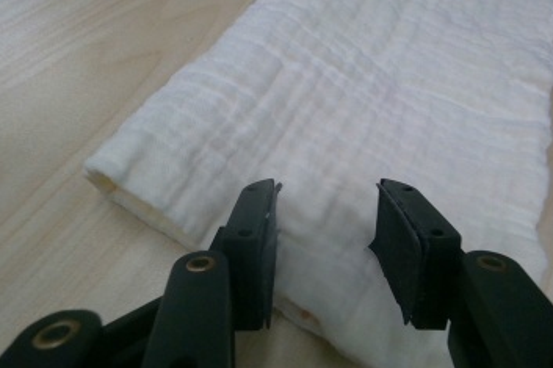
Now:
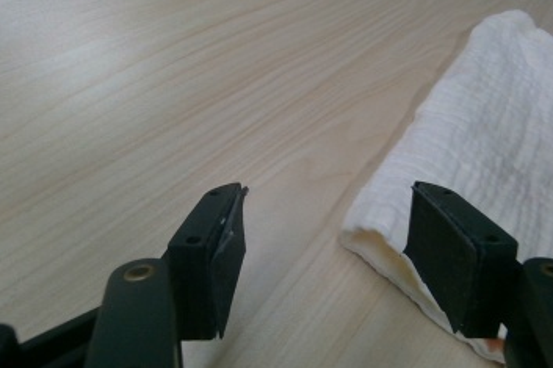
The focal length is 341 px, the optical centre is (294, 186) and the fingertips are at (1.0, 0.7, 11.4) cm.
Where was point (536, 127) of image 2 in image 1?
[414, 14]
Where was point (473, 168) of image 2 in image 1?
[306, 66]
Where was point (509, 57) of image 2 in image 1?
out of view
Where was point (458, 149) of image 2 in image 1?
[281, 43]
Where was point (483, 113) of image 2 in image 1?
out of view
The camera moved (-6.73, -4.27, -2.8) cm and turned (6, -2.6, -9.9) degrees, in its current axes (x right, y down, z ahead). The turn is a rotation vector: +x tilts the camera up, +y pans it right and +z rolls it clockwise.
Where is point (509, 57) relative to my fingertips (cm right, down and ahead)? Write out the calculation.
In image 1: out of view, so can't triangulate
Depth by eye: about 26.1 cm
Right of the camera: about 16.6 cm
Down from the camera: about -10.0 cm
From the fingertips = (right, down, depth) - fingertips = (16.6, -10.0, 26.1) - (1.0, 0.7, 11.4) = (15.6, -10.7, 14.7) cm
Between the fingers? no
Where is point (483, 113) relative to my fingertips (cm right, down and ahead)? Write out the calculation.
In image 1: out of view, so can't triangulate
Depth by eye: about 21.5 cm
Right of the camera = (x - centre x) * depth / focal length = (483 - 294) * 21.5 / 341 = 11.9 cm
Down from the camera = (y - centre y) * depth / focal length = (113 - 186) * 21.5 / 341 = -4.6 cm
From the fingertips = (right, down, depth) - fingertips = (11.9, -4.6, 21.5) - (1.0, 0.7, 11.4) = (10.9, -5.3, 10.1) cm
Between the fingers? no
